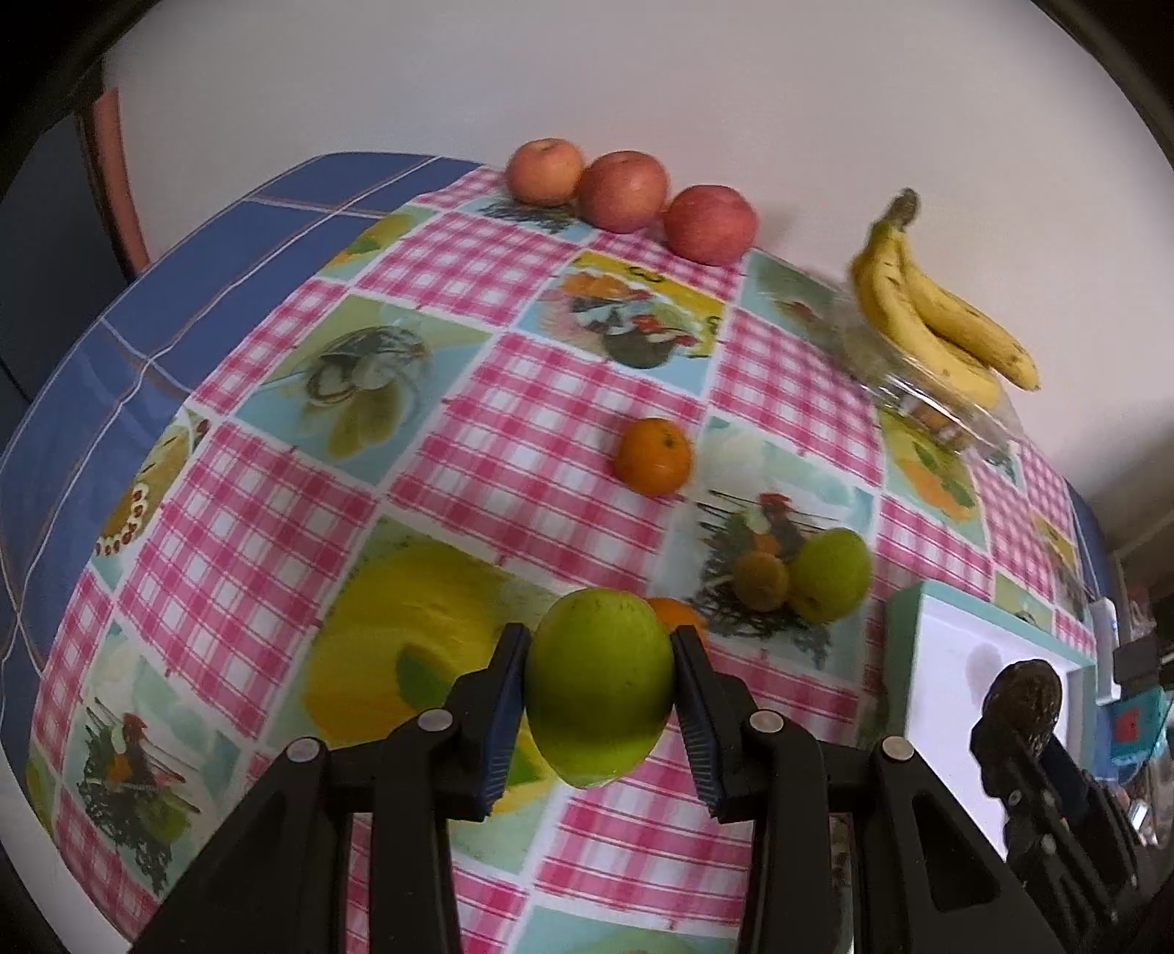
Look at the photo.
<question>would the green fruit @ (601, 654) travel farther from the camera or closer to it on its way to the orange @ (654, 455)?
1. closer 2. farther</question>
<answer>2. farther</answer>
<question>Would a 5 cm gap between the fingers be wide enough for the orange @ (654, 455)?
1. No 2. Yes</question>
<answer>2. Yes</answer>
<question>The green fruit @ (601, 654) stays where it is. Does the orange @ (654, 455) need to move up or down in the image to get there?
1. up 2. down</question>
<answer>2. down</answer>
